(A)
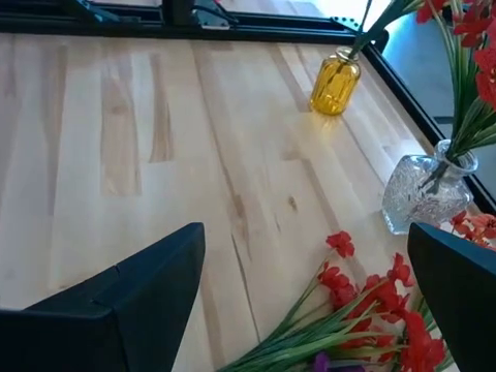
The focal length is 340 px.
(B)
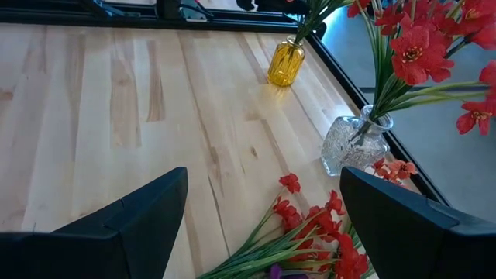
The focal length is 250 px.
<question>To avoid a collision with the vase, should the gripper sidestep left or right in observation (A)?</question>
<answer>Left.</answer>
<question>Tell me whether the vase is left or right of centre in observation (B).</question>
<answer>Right.</answer>
